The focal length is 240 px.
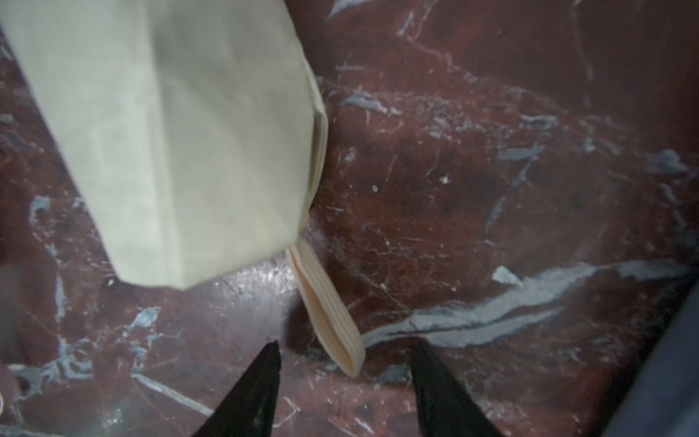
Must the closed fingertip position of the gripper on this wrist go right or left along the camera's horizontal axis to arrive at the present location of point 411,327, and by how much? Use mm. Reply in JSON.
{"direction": "right", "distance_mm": 26}

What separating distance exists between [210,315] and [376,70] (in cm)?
11.2

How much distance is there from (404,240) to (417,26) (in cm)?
6.4

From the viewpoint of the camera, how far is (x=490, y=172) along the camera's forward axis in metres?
0.081

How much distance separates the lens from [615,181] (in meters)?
0.077

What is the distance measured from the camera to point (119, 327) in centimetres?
11.5

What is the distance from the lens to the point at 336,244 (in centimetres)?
9.3

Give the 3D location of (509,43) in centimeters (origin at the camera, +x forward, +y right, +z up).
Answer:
(7.3, 5.0, 4.8)

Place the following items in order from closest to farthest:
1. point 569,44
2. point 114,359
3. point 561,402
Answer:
1. point 569,44
2. point 561,402
3. point 114,359

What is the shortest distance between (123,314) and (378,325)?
0.381 ft

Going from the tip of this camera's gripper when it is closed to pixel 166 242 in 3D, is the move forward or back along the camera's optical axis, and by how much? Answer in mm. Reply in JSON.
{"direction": "back", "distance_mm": 49}

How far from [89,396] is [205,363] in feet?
0.243

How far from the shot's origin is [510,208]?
0.083 m

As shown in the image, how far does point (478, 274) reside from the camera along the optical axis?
0.088 meters

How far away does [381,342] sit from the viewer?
9.9 centimetres

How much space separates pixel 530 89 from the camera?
7.5 centimetres

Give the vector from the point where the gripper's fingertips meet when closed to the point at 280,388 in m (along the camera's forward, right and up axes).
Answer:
(0.015, -0.029, -0.022)

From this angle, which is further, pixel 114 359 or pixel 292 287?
pixel 114 359

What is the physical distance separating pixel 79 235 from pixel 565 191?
0.190 meters

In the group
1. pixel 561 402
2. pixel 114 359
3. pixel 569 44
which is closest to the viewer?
pixel 569 44

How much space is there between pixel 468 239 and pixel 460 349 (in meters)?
0.041

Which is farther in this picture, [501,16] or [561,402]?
[561,402]

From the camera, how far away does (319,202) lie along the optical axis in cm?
9.0

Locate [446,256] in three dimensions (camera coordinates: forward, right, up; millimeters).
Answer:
(88, 37, -14)

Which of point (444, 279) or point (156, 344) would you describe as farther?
point (156, 344)

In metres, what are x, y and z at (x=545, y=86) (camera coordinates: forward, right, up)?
(0.074, 0.061, 0.036)

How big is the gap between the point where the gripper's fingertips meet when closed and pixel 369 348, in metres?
0.011
